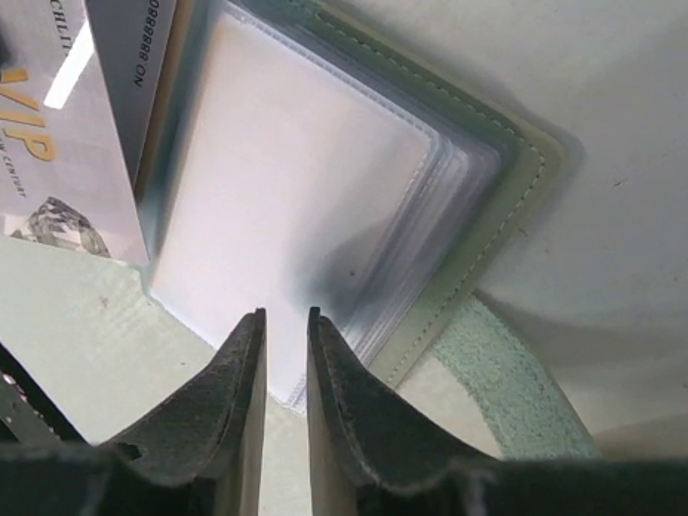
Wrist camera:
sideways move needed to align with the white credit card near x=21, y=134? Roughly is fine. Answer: Just about 6 centimeters to the left.
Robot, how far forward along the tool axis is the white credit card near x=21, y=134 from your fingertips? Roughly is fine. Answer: Roughly 4 centimeters ahead of the tips.
